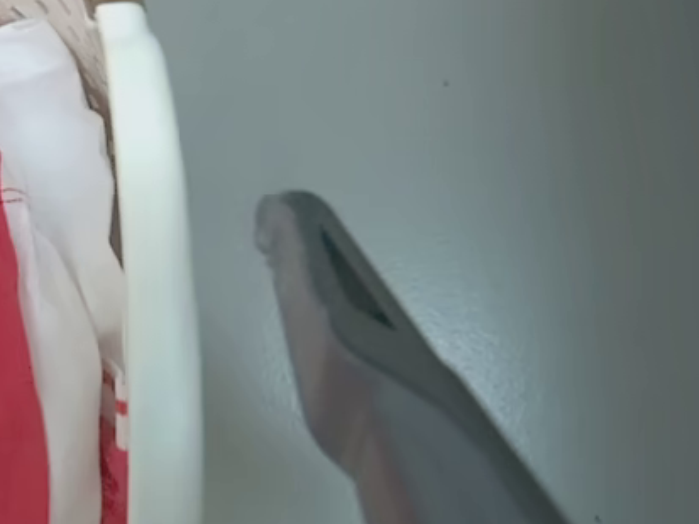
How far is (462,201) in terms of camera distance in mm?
257

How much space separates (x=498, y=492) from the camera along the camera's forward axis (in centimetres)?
8.1

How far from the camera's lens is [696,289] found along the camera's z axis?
256 mm

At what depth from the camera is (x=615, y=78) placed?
0.272 meters

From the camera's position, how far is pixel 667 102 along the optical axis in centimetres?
26.5

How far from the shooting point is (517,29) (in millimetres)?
265
